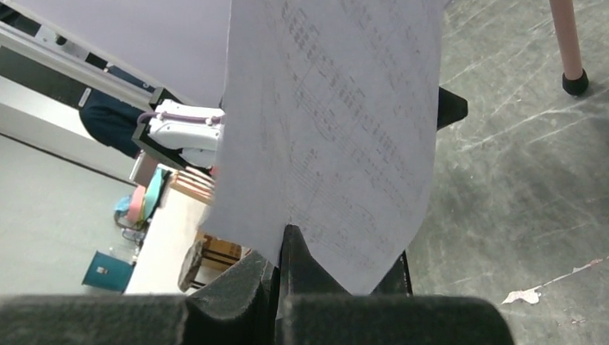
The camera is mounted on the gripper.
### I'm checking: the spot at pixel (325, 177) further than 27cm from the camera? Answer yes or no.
No.

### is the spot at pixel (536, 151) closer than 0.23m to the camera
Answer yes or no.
No.

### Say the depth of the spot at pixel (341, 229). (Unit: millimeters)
~166mm.

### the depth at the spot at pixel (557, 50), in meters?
~0.408m.

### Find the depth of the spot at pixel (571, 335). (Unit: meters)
~0.281m.

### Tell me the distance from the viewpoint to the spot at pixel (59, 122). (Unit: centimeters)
~313.5cm.

